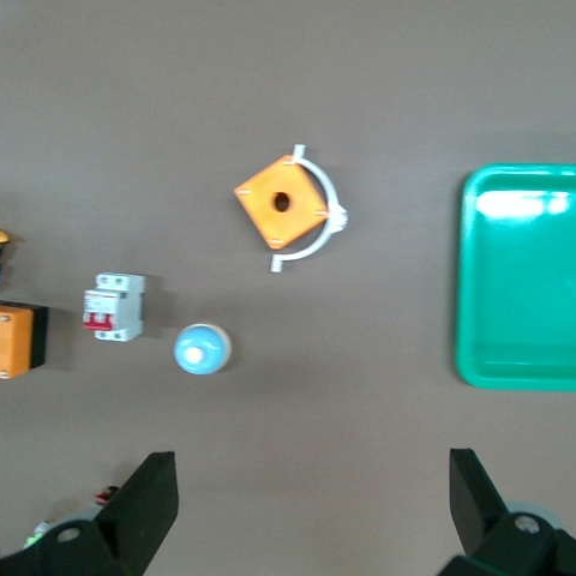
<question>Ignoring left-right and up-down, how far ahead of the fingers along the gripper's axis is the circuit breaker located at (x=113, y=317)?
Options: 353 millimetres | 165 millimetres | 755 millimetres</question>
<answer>353 millimetres</answer>
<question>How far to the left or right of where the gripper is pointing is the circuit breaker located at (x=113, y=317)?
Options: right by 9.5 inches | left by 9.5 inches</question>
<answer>left by 9.5 inches</answer>
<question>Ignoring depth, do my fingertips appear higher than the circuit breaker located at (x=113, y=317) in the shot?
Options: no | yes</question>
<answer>no</answer>
